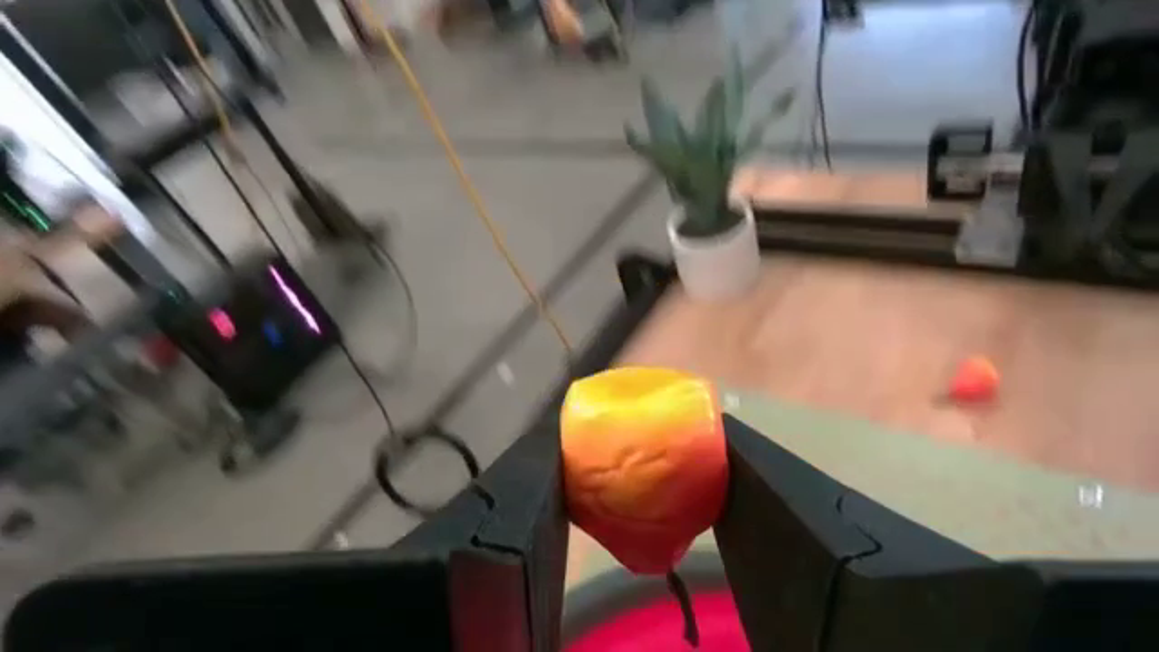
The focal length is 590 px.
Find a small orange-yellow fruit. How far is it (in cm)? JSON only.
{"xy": [643, 460], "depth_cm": 8.9}
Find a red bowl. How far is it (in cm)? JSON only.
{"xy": [674, 625], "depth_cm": 21.8}
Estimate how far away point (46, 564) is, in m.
2.155
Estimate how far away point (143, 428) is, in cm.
266.1
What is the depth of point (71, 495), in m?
2.442
